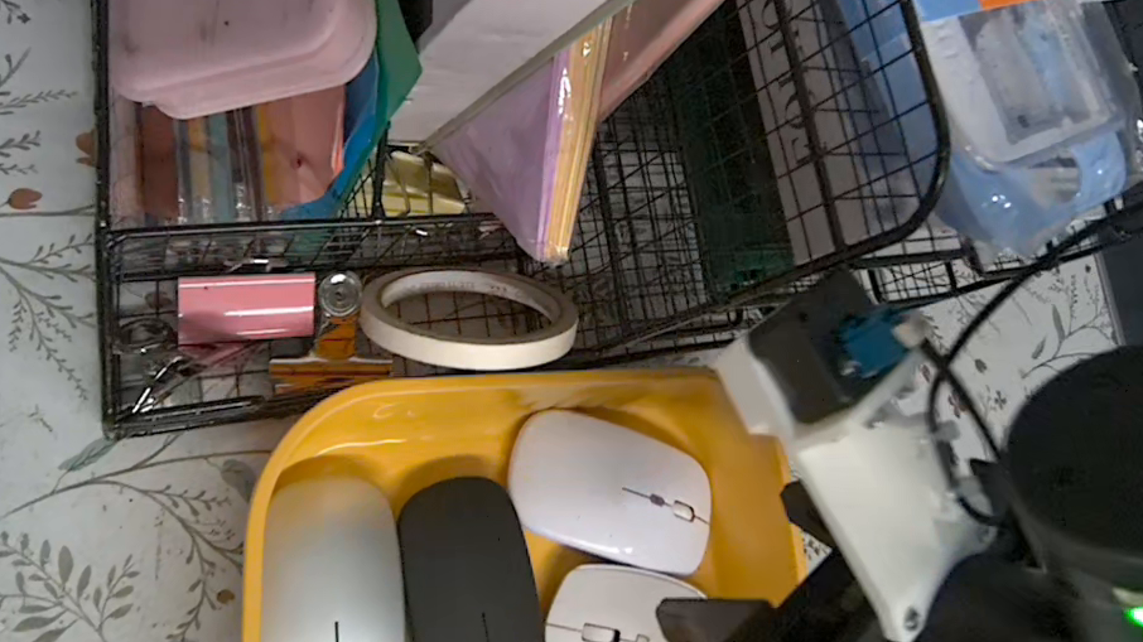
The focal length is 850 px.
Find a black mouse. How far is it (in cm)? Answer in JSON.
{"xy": [464, 568], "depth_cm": 35.3}
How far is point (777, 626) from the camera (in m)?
0.242
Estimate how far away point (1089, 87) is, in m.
0.293
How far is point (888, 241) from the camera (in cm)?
22.4
